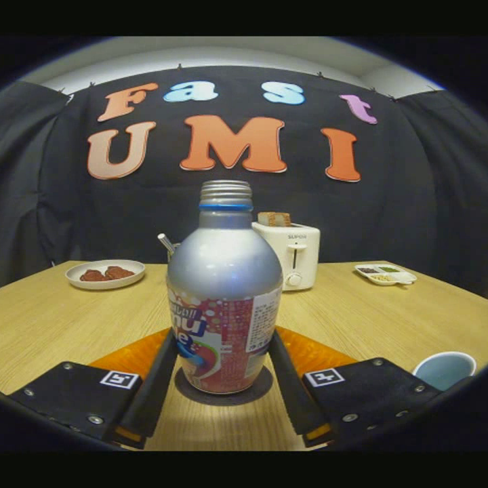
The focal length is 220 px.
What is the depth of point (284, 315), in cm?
33.9
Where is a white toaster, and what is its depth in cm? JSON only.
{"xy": [293, 241], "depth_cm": 41.7}
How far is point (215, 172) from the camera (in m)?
0.73
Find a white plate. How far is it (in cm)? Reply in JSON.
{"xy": [133, 266], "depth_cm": 56.7}
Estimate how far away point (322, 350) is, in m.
0.10
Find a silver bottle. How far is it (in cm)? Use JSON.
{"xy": [224, 266], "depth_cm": 10.2}
